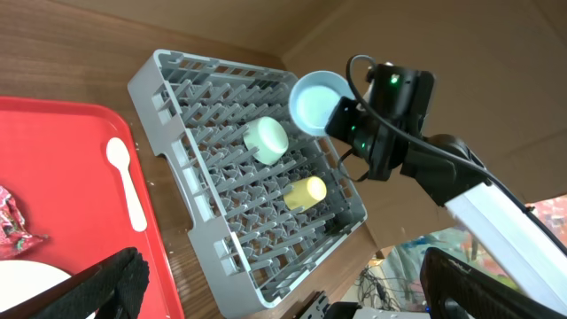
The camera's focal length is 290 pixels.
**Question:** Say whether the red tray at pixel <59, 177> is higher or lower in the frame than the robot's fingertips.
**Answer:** Higher.

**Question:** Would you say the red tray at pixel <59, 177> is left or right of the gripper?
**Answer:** left

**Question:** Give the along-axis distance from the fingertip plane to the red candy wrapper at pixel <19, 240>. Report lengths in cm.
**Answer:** 18

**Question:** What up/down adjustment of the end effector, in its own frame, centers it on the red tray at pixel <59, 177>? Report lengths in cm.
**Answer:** down by 13

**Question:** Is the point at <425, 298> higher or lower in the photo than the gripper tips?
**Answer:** Lower.

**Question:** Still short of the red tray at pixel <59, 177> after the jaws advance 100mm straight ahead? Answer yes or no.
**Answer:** Yes.

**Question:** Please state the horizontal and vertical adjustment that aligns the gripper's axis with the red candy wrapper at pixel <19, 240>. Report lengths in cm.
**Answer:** left by 31 and down by 16

